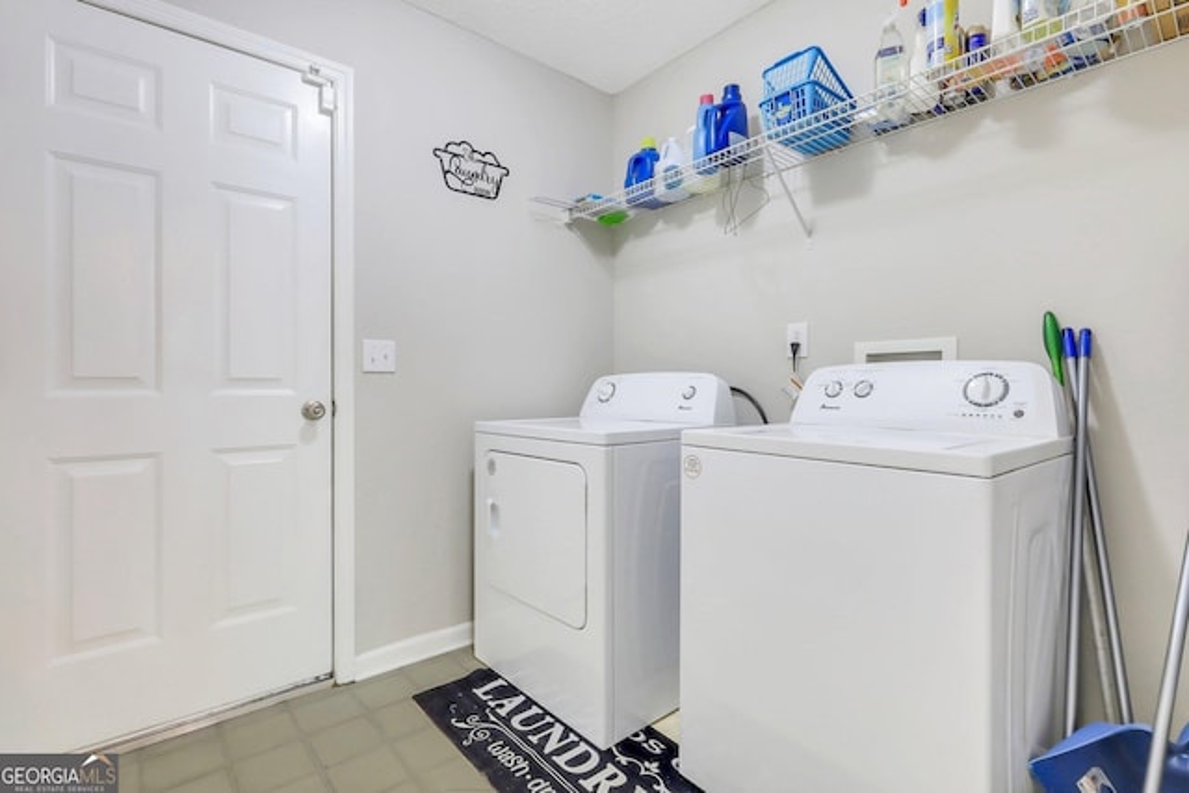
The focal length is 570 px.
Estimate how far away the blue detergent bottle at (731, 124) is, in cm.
189.8
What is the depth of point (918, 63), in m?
1.427
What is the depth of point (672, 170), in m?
2.082
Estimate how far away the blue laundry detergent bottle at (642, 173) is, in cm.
220.4
